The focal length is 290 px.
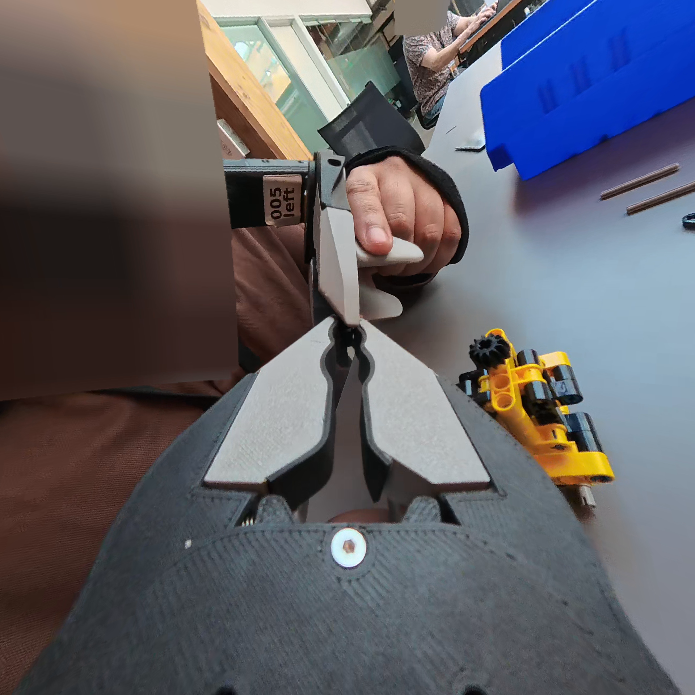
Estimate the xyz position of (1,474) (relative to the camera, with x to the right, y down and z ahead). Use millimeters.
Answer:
(-202, 74, 170)

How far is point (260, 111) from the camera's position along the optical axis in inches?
33.85

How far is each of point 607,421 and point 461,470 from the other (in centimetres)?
11.0

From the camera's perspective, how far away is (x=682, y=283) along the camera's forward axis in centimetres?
14.7

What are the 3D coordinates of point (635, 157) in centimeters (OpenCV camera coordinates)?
(22.5, -14.8, 22.8)

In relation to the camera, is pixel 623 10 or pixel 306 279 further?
pixel 306 279

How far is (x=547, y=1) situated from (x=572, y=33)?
23.7 cm

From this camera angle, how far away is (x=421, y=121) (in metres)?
2.719

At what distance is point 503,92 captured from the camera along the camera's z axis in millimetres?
256

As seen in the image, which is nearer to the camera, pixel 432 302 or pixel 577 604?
pixel 577 604

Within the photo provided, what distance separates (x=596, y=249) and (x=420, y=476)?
0.220 meters

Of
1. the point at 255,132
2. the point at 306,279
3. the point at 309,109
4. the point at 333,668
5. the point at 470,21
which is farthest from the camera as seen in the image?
the point at 309,109

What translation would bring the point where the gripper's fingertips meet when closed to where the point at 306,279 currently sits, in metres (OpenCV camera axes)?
(-0.054, -0.077, 0.237)

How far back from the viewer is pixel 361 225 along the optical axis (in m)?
0.155

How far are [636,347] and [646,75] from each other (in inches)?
9.64

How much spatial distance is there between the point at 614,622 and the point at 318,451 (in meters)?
0.057

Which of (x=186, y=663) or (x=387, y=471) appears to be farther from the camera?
(x=387, y=471)

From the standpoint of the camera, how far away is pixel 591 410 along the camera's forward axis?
0.450 feet

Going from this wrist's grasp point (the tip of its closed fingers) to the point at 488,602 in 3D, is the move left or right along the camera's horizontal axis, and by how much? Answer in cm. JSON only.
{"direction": "right", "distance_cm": 2.2}

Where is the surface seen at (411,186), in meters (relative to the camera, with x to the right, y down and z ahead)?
(0.043, -0.106, 0.193)

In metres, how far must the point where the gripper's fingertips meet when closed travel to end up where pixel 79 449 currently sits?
0.203

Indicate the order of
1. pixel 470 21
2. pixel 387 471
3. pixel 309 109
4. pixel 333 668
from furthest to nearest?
1. pixel 309 109
2. pixel 470 21
3. pixel 387 471
4. pixel 333 668

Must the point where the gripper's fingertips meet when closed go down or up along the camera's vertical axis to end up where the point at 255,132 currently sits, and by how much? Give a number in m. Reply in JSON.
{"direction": "up", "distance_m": 0.613}

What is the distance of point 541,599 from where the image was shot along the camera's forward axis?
4.4 cm

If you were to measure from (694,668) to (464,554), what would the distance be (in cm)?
9.9

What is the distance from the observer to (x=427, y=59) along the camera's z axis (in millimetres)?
2372

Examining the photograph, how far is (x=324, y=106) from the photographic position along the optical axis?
4.065 meters
